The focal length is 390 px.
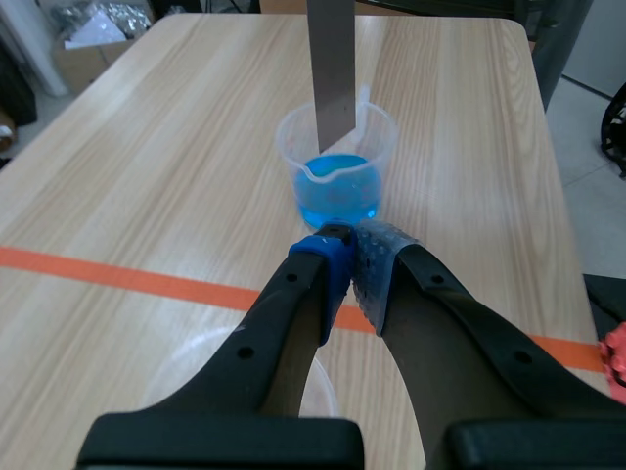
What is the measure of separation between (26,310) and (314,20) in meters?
0.320

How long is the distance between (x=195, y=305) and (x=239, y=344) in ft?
0.869

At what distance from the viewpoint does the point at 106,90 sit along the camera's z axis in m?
0.542

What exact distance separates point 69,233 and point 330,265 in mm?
369

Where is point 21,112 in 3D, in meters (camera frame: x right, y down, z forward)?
(-1.431, -0.630, 1.844)

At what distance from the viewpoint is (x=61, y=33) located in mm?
1986

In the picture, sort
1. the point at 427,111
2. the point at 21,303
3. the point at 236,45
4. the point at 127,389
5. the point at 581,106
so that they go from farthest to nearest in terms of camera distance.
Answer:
the point at 581,106 > the point at 236,45 > the point at 427,111 > the point at 21,303 > the point at 127,389

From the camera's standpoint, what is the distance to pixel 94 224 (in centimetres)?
37.7

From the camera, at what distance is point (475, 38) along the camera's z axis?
1.857 ft

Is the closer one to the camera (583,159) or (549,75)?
(549,75)

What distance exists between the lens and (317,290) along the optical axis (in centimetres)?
8.7

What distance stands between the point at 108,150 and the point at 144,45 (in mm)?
280

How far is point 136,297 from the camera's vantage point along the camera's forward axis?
32.1 centimetres

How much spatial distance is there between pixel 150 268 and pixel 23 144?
1.948m

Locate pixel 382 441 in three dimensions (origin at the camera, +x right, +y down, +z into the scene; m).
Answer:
(0.042, 0.125, 0.241)

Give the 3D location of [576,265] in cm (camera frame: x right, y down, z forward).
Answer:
(21.2, 1.9, 31.0)

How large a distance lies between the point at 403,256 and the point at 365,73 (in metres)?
0.492

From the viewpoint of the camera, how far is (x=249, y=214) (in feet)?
1.216

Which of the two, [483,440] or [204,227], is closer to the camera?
[483,440]

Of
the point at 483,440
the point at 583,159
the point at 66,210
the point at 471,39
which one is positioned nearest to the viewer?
the point at 483,440

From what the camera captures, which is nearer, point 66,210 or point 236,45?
point 66,210

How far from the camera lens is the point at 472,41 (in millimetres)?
560

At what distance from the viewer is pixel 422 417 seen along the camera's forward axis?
3.26 inches
